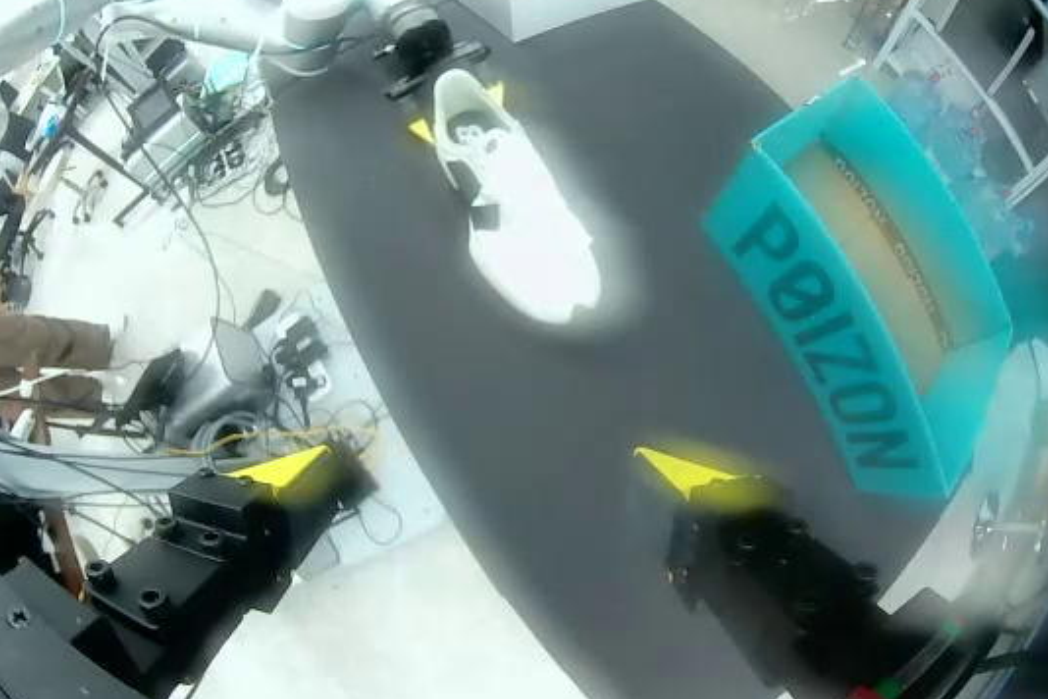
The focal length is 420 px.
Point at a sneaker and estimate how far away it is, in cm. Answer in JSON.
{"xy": [511, 203], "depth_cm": 37.4}
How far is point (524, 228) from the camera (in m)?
0.375
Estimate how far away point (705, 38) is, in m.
0.518
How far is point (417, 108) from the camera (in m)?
0.478
